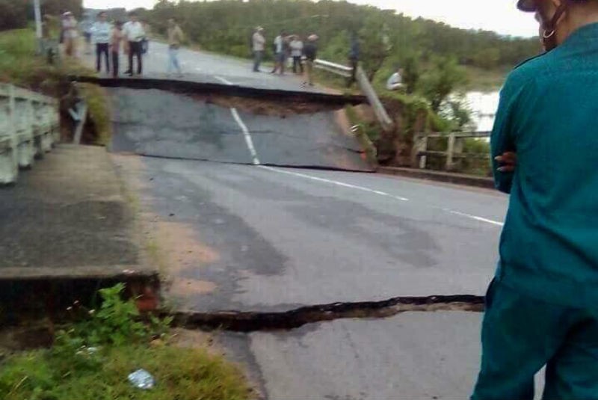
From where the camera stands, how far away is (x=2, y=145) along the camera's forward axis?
643cm

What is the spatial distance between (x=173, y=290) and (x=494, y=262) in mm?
3072

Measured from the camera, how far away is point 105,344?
3404mm

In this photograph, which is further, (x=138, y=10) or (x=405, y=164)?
(x=138, y=10)

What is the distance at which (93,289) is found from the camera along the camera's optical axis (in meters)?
3.63

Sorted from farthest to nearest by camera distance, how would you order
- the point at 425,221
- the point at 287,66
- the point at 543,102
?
the point at 287,66 > the point at 425,221 > the point at 543,102

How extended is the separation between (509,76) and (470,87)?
1139 inches

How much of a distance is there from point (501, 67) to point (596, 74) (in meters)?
50.7

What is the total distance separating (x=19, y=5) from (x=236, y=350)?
122 feet

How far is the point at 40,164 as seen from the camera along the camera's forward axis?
8.63 m

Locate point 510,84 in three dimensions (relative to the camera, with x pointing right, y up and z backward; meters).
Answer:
(0.62, 0.34, -1.94)

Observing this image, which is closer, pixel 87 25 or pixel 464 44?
pixel 87 25

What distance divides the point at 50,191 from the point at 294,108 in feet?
46.5

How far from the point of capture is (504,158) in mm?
2061

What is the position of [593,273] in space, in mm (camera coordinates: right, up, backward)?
(791, -197, -1785)

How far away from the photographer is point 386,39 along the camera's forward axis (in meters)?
31.0

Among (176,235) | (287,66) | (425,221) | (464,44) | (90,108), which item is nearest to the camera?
(176,235)

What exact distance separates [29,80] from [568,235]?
58.9ft

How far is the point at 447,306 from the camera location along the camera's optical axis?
4.60 metres

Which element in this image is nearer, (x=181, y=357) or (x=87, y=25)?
(x=181, y=357)

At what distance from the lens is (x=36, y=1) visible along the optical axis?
69.5ft

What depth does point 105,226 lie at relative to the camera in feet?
16.4

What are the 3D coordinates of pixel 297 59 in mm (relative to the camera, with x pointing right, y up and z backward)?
(-48, 5963, -28172)
